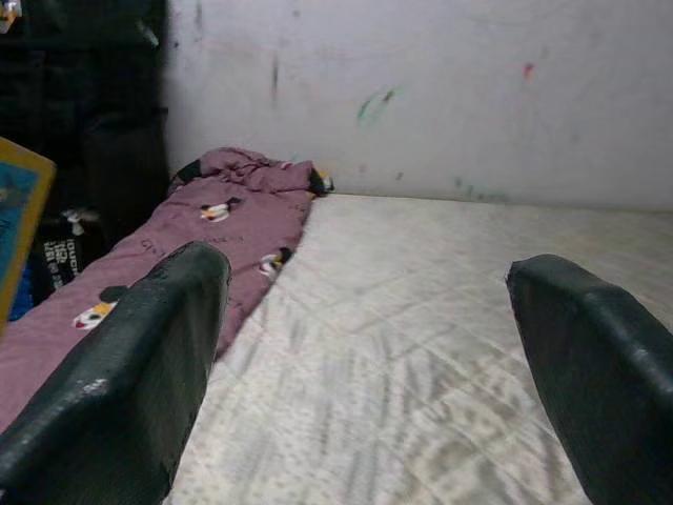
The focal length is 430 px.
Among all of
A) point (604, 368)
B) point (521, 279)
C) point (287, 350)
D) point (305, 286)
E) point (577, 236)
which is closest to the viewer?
point (604, 368)

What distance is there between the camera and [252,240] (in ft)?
3.318

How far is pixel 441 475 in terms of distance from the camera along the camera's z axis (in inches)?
20.13

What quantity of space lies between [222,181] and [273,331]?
2.314ft

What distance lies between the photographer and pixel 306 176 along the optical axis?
1284 millimetres

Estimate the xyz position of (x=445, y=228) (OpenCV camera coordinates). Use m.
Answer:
(0.296, -0.055, 1.147)

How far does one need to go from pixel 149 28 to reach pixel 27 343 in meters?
0.970

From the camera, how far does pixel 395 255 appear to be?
3.331 feet

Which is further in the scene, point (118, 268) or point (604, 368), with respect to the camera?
point (118, 268)

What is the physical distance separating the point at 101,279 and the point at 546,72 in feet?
4.046

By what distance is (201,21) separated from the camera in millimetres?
1258

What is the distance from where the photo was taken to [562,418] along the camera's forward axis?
0.269ft

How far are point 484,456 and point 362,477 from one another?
0.512ft

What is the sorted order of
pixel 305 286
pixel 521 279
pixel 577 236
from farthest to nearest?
pixel 577 236 → pixel 305 286 → pixel 521 279

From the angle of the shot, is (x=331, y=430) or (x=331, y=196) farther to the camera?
(x=331, y=196)

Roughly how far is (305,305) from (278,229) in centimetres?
29.6

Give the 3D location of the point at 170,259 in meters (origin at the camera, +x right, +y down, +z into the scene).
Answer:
(-0.033, 0.002, 0.086)

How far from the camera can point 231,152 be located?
4.510 ft

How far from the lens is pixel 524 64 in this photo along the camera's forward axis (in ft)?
3.841

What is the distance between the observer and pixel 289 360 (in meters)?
0.693

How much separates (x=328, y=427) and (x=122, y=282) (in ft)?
1.814

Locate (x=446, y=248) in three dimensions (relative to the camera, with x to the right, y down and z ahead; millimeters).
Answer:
(271, -1, 1043)

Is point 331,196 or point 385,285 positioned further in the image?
point 331,196
